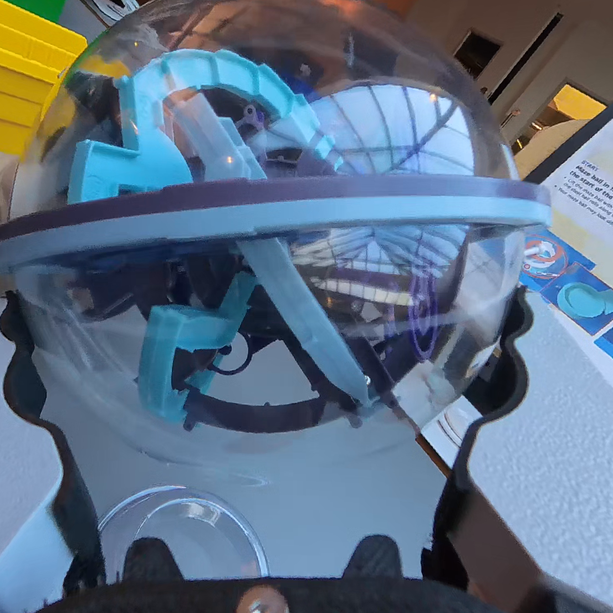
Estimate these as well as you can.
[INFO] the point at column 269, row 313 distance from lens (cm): 9
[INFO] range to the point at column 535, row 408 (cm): 9
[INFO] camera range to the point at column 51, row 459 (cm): 7
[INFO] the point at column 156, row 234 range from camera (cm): 8
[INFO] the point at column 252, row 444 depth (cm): 10
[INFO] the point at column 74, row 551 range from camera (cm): 7
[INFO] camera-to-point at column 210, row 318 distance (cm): 9
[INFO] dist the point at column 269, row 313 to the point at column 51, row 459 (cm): 5
